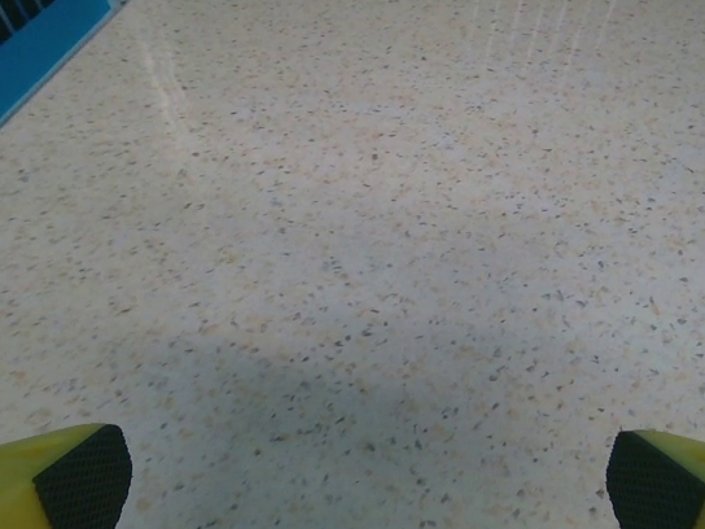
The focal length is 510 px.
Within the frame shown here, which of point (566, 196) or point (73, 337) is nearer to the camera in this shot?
point (73, 337)

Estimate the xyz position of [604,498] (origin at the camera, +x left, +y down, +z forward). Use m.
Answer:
(-0.086, 0.080, 0.169)

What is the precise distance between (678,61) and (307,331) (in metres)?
0.312

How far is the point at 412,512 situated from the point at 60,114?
29.9 cm

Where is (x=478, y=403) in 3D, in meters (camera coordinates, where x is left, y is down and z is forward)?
(-0.048, 0.053, 0.191)

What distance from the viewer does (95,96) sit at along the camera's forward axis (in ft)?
1.047

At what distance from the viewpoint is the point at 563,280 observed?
225 millimetres

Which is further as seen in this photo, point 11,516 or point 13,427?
point 13,427

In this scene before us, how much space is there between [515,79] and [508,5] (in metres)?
0.101

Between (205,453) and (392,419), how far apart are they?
0.069m

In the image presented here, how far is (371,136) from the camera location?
0.289 metres

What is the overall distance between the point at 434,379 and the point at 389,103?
7.16 inches

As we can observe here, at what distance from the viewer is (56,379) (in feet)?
0.659

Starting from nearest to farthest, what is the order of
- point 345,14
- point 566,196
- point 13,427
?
1. point 13,427
2. point 566,196
3. point 345,14

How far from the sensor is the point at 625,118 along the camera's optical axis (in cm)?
29.5

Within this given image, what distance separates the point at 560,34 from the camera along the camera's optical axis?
35.6cm

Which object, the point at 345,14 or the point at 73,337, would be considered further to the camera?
the point at 345,14

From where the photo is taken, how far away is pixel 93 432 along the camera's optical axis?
8.5 cm

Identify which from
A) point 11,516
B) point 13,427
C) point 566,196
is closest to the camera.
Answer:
point 11,516

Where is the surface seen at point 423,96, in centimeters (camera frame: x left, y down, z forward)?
(-4.4, -10.4, 31.2)

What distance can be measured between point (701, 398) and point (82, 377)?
0.795 feet

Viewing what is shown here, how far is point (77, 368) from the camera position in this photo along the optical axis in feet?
0.668

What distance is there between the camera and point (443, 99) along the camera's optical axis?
1.015ft
